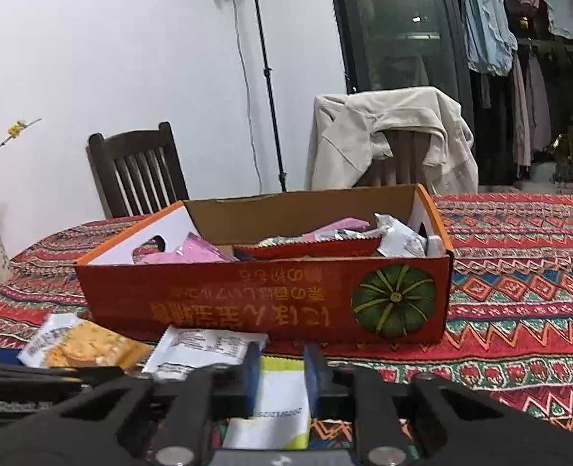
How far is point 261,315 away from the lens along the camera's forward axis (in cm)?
26.2

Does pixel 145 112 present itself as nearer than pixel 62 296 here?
No

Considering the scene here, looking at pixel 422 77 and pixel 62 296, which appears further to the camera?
pixel 422 77

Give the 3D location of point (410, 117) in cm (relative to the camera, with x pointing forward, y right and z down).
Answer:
(105.8, 38.9, -37.2)

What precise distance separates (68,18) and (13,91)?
1.018 feet

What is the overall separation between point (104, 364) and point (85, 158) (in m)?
0.882

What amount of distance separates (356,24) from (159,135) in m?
1.267

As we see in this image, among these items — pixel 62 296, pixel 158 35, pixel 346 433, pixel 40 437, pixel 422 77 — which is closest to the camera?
pixel 40 437

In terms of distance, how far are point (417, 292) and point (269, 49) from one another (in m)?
1.794

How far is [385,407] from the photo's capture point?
7.1cm

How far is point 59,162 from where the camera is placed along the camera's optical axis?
0.787 metres

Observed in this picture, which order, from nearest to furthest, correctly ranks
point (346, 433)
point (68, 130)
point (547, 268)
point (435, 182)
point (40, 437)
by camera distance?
point (40, 437) → point (346, 433) → point (547, 268) → point (68, 130) → point (435, 182)

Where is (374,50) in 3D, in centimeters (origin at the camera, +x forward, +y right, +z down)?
(178.9, 48.7, -102.7)

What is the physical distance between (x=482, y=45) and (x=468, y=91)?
68.3 cm

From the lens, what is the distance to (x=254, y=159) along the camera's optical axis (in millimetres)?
1813

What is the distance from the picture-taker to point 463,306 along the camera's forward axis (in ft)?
0.901

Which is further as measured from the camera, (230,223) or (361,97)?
(361,97)

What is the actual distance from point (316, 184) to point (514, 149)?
240.5 centimetres

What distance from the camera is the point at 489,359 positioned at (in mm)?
208

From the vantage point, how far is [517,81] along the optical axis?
7.576 ft

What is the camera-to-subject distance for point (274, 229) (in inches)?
18.96

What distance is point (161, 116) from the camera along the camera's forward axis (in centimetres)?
121.4

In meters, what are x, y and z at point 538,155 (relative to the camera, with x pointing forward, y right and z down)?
(2.800, 2.410, -0.808)
